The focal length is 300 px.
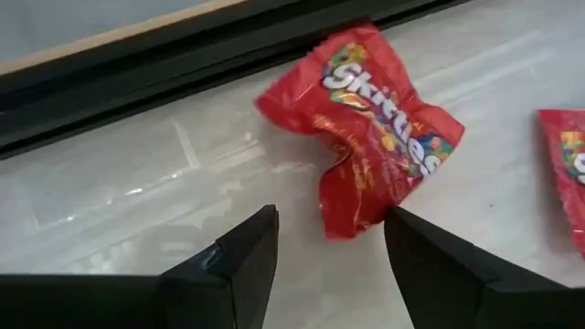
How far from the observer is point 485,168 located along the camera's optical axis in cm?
12.8

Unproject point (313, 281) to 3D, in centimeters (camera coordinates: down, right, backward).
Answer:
(4.4, 0.7, -11.6)

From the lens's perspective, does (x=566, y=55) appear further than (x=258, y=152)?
Yes

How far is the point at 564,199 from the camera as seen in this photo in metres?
0.123

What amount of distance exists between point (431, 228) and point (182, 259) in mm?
88

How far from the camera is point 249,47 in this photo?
11.1 centimetres

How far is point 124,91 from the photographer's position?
4.10 inches

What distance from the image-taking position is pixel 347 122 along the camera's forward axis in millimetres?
103

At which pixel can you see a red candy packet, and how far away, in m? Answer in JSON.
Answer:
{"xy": [371, 137], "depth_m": 0.102}

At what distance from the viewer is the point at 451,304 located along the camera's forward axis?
6.4 cm

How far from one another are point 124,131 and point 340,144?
0.273 feet

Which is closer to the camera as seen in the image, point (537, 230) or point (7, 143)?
point (7, 143)

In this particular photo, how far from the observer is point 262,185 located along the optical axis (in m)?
0.118

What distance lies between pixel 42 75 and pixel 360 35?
4.50 inches

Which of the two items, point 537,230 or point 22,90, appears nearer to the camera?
point 22,90

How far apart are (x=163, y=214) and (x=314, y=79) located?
0.077 meters

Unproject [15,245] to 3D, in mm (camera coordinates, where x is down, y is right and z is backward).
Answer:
(28, -101, -106)

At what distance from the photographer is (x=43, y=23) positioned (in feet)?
0.381
